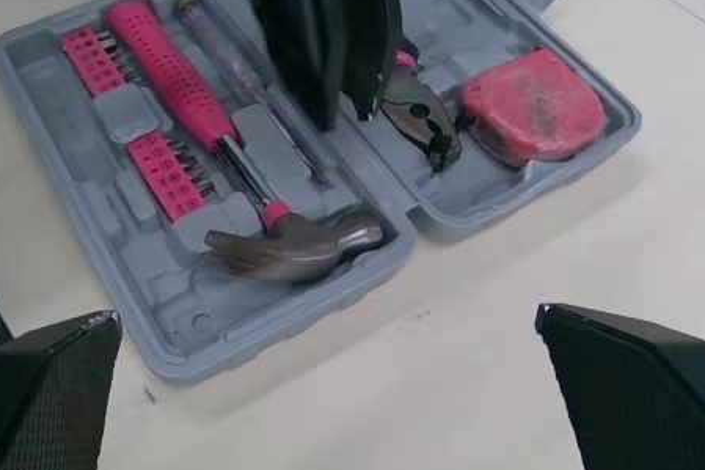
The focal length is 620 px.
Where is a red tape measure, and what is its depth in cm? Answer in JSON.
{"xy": [533, 96], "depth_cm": 28.8}
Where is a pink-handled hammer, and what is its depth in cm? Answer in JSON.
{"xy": [187, 90], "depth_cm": 29.2}
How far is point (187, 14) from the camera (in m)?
0.327
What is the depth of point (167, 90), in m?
0.293
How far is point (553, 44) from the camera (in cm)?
31.0
